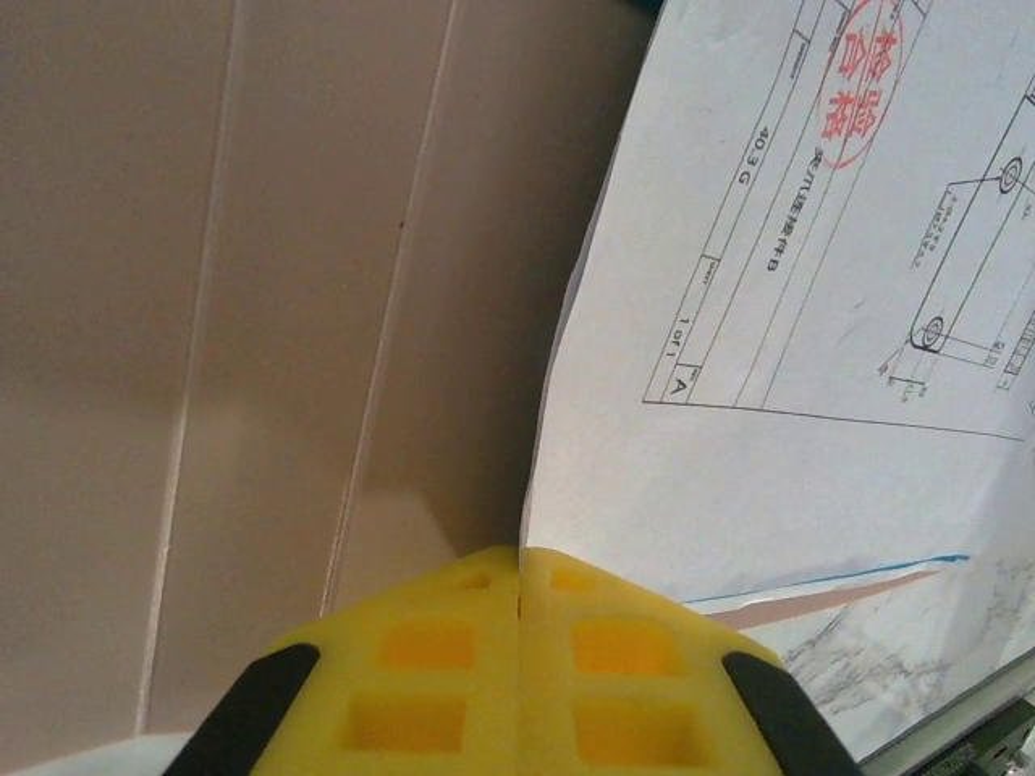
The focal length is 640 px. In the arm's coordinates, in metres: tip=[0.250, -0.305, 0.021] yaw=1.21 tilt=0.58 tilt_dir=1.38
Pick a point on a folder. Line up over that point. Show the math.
Folder: at (243, 324)
Where the gripper would land: (490, 547)
Offset right in the image: about -0.031 m
Offset up in the image: about 0.044 m
Image right, in the arm's axes = (cos(yaw), sin(yaw)) = (cos(1.21), sin(1.21)) = (0.353, 0.936)
Image up, in the arm's axes = (-sin(yaw), cos(yaw)) = (-0.936, 0.353)
Move = offset right * image right + offset up * image up = -0.031 * (0.353, 0.936) + 0.044 * (-0.936, 0.353) = (-0.052, -0.013) m
Target = tip + move = (0.250, -0.305) + (-0.052, -0.013) = (0.198, -0.318) m
Distance to move = sqrt((-0.052)^2 + (-0.013)^2) = 0.054 m
Lined up before moving (within 0.02 m)? 0.054 >= 0.02, so no
